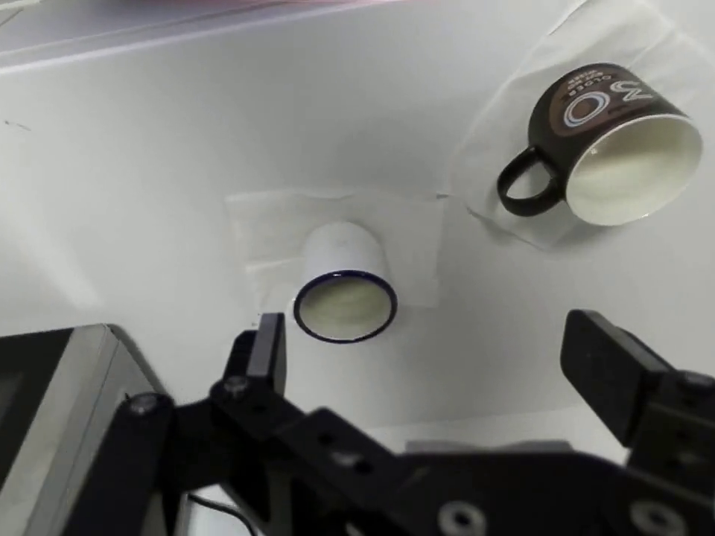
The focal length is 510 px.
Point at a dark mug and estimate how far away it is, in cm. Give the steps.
Position in the image: (638, 144)
Opposite edges: (529, 120), (675, 196)
Size in pixels = √((675 − 529)² + (196 − 120)²) = 165 px
Actual size ≈ 11.8 cm
Depth = focal length × actual size / size in pixels = 510 × 11.8 / 165 = 36.5 cm
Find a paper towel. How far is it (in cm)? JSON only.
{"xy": [618, 32], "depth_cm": 37.2}
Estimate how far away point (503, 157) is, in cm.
43.9
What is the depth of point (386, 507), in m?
0.074
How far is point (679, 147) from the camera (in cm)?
36.2
